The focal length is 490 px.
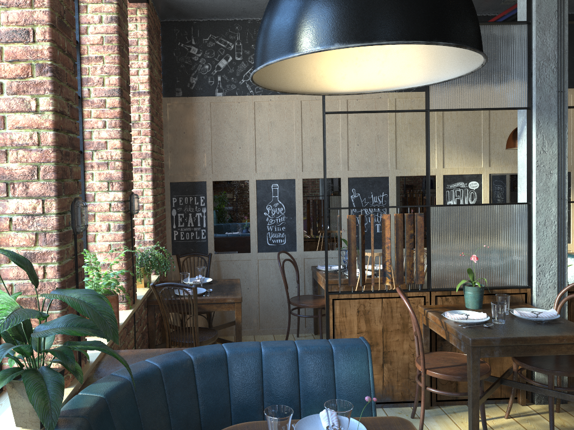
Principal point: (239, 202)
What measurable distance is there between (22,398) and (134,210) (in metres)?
1.76

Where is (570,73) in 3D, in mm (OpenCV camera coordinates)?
(3490, -1363, 5226)

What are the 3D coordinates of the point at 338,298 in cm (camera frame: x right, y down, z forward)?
(69, 67, 345)

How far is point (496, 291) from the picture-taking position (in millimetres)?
3476

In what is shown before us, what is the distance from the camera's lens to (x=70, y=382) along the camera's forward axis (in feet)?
6.64

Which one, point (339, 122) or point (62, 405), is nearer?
point (62, 405)

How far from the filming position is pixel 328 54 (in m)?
1.39

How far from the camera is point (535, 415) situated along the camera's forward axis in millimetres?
3328

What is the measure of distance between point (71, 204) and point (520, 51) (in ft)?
10.4

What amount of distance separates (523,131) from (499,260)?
935mm

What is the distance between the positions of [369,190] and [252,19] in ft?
7.09

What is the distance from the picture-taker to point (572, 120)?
5.22 meters

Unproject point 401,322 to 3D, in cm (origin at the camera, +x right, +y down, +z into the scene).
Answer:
(114, 84, 347)

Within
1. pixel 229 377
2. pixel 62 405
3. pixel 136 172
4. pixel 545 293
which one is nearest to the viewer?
pixel 62 405

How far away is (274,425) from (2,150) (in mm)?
1422

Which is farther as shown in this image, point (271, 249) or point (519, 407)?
point (271, 249)

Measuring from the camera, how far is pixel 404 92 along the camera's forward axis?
17.0 feet

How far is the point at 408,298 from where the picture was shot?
3469mm

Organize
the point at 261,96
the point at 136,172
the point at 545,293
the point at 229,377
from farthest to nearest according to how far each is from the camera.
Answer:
the point at 261,96 > the point at 136,172 > the point at 545,293 > the point at 229,377

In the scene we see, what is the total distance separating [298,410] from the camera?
2.30 meters

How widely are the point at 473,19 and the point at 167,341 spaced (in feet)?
10.5

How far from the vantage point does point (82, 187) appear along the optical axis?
3.12 meters

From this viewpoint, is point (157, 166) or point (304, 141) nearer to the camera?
point (157, 166)
